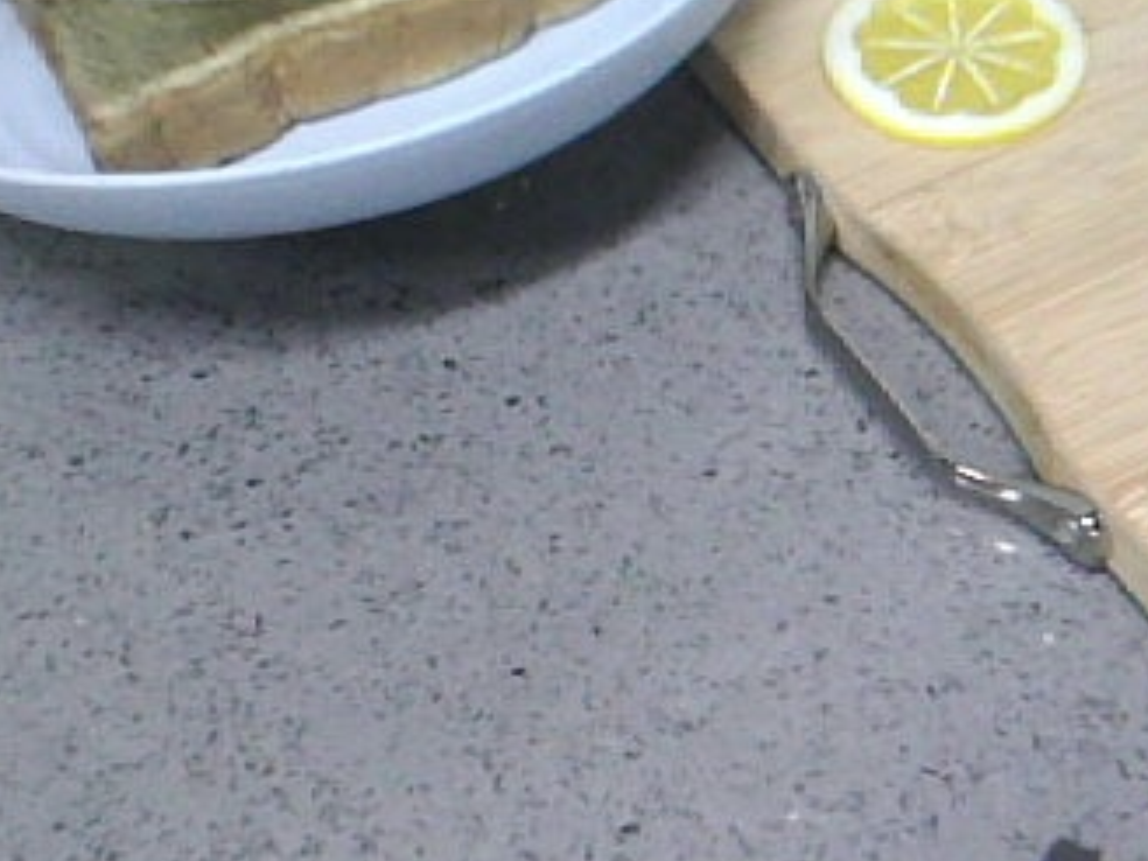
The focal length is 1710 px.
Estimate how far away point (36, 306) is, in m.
0.383
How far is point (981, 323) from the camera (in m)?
0.345
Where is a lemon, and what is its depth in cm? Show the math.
Pixel: (953, 57)
Edge pixels: (824, 56), (1086, 56)
Apparent size = 1086 - 824 = 262 px
Physical size ≈ 5.8 cm
Distance = focal length × physical size / apparent size = 1710 × 5.8 / 262 = 37.9 cm
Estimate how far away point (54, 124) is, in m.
0.388
